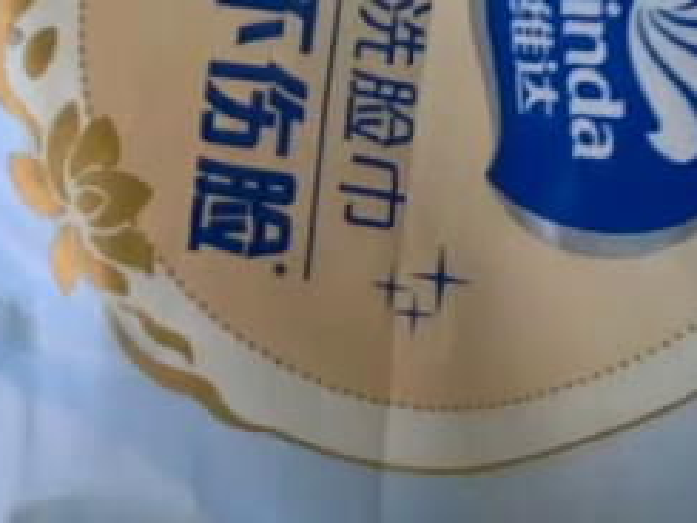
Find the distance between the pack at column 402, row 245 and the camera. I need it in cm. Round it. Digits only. 7
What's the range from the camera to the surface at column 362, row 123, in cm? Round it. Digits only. 7
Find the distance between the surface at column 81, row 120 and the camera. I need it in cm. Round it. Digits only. 6
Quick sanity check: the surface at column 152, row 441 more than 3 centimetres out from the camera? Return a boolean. true
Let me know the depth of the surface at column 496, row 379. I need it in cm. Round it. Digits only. 7
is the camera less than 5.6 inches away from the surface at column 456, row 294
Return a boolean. true
